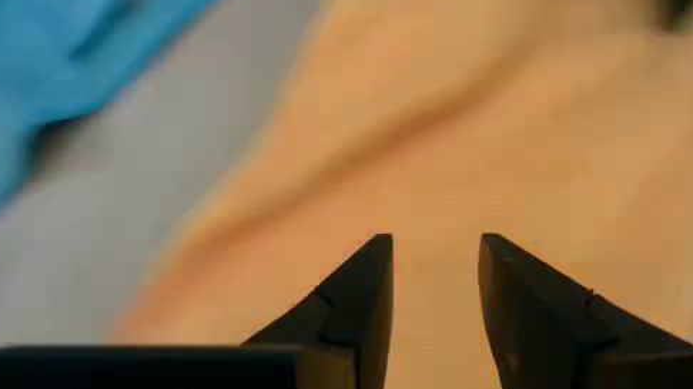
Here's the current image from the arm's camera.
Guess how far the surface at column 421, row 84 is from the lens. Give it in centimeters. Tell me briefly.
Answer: The distance between the lens and the surface at column 421, row 84 is 19.3 cm.
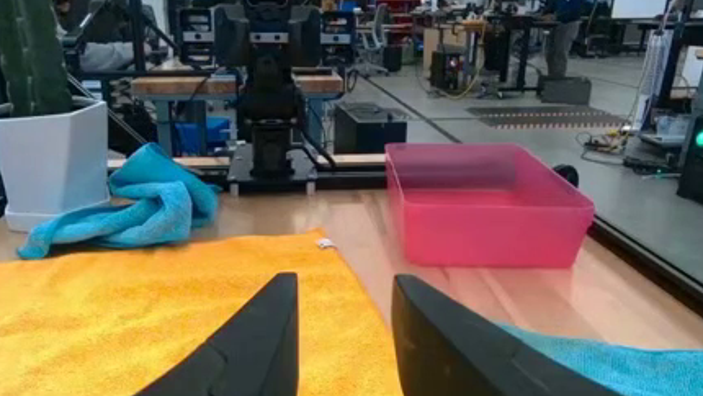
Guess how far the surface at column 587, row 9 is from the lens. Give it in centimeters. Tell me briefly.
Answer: The distance between the lens and the surface at column 587, row 9 is 463.9 cm.
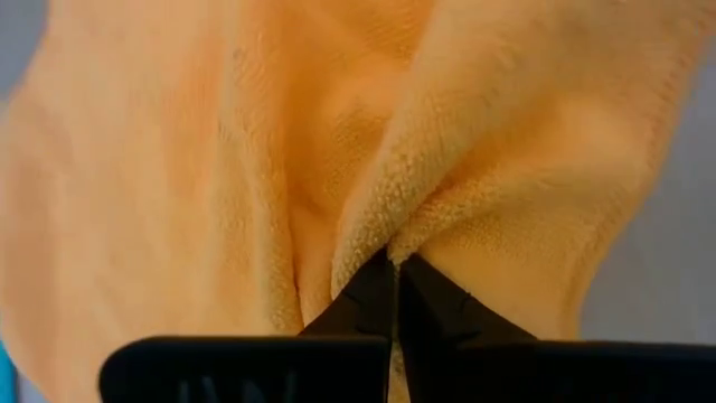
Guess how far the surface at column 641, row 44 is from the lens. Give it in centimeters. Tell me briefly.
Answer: The distance between the lens and the surface at column 641, row 44 is 9.0 cm.
